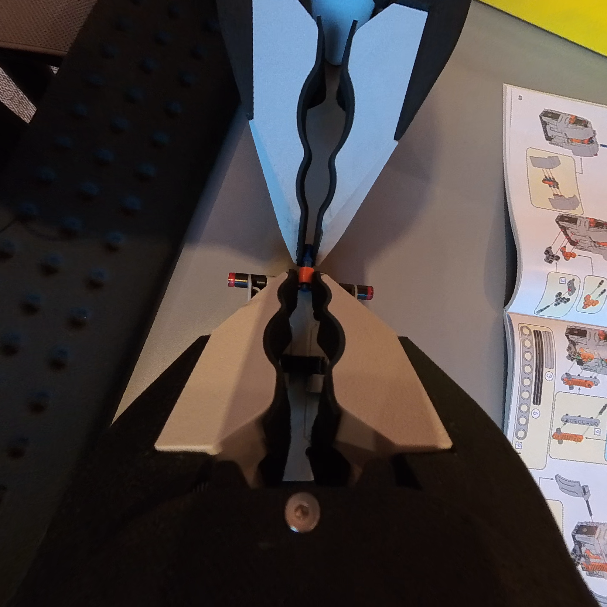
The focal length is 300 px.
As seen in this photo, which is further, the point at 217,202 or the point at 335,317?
the point at 217,202

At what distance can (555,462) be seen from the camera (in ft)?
0.610

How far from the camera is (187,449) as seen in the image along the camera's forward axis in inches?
2.53

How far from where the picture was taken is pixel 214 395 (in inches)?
2.99

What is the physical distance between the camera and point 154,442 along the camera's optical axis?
0.065m

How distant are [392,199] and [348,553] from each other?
204 millimetres

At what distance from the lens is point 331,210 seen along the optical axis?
13.2cm

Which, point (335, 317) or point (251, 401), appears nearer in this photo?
point (251, 401)

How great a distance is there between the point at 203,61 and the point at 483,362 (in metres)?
0.262

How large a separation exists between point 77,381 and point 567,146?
0.365 metres

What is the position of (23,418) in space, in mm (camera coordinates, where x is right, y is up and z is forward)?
(-134, -55, 145)

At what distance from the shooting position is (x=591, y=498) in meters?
0.186

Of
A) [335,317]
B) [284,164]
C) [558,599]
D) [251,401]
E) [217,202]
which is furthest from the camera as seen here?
[217,202]

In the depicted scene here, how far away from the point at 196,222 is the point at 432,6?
152 mm

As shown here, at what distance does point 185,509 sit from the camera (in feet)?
0.166

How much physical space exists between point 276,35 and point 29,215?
0.153 meters

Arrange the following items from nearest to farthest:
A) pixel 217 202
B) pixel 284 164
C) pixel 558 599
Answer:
pixel 558 599 < pixel 284 164 < pixel 217 202

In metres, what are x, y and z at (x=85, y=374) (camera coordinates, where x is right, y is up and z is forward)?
(-0.110, -0.036, 0.152)

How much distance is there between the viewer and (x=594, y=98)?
0.240 meters

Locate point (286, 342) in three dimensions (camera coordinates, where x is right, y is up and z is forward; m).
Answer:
(-0.006, -0.014, 0.109)

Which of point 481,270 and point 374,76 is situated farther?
point 481,270

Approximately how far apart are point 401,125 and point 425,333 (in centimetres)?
12.6

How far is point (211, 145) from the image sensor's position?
18.7 centimetres
